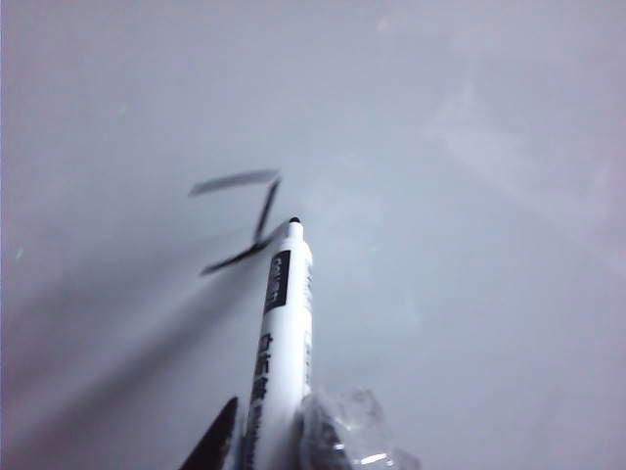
camera to pixel x=59, y=137 distance pls
Use cm.
Answer: 17.7
the depth at the marker pen at x=284, y=313? Use cm.
Answer: 12.5
Give me the depth of pixel x=543, y=245. Use cm.
Answer: 19.0
Checking: how far is pixel x=593, y=455 from my camera right now? Use cm.
Answer: 24.0
Which of pixel x=241, y=55 and pixel x=138, y=390 is at the front, depth-wise?
Answer: pixel x=241, y=55
